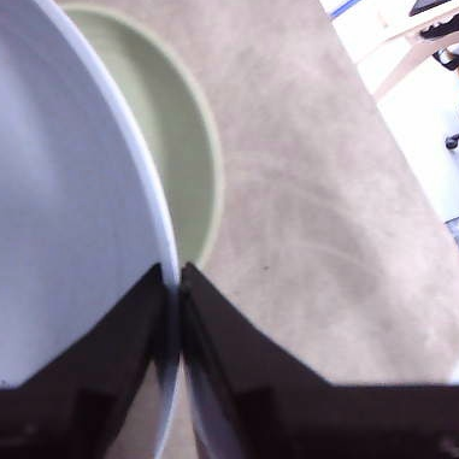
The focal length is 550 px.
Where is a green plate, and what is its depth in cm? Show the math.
Location: (165, 98)
Edges: (115, 11), (216, 231)
Size in the image = √((216 - 115)² + (231 - 11)²) = 242 px
Physical size ≈ 13.1 cm
Depth = focal length · physical size / size in the image = 550 · 13.1 / 242 = 29.8 cm
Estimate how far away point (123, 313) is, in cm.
10.2
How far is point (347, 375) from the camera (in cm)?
57.0
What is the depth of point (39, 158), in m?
0.153
